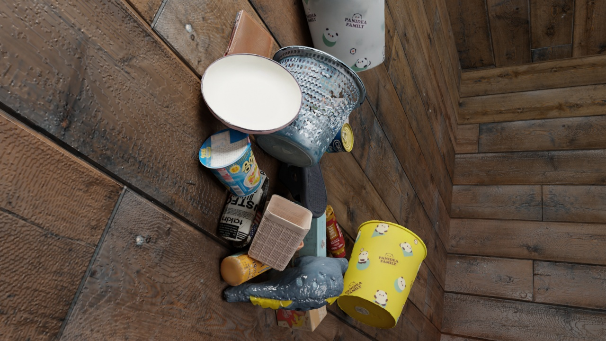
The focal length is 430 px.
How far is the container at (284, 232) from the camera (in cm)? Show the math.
Edge pixels: (294, 203), (264, 264)
True size ≈ 13.4 cm
Apparent size = √((294 - 264)² + (264 - 203)²) = 68 px
Distance from the camera = focal length × true size / apparent size = 430 × 13.4 / 68 = 84.7 cm
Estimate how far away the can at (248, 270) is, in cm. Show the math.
Edge pixels: (228, 284), (267, 265)
True size ≈ 8.8 cm
Apparent size = √((267 - 228)² + (284 - 265)²) = 43 px
Distance from the camera = focal length × true size / apparent size = 430 × 8.8 / 43 = 88.0 cm
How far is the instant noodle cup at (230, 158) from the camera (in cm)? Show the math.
Edge pixels: (209, 136), (260, 186)
True size ≈ 13.4 cm
Apparent size = √((260 - 209)² + (186 - 136)²) = 71 px
Distance from the camera = focal length × true size / apparent size = 430 × 13.4 / 71 = 81.2 cm
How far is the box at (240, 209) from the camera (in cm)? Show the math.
Edge pixels: (262, 170), (234, 247)
True size ≈ 16.6 cm
Apparent size = √((262 - 234)² + (247 - 170)²) = 82 px
Distance from the camera = focal length × true size / apparent size = 430 × 16.6 / 82 = 87.0 cm
